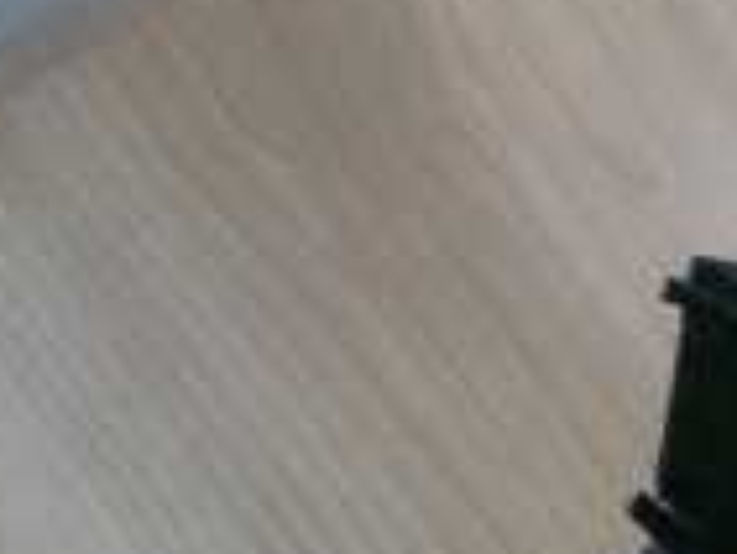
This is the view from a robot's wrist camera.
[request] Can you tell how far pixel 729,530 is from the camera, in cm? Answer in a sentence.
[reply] The camera is separated from pixel 729,530 by 9.7 centimetres.
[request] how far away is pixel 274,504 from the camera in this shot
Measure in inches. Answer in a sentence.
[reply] In camera coordinates, pixel 274,504 has a depth of 9.1 inches.
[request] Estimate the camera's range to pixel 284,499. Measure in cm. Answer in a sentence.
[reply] Pixel 284,499 has a depth from the camera of 23.2 centimetres.
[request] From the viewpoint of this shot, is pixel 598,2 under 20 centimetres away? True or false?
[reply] false
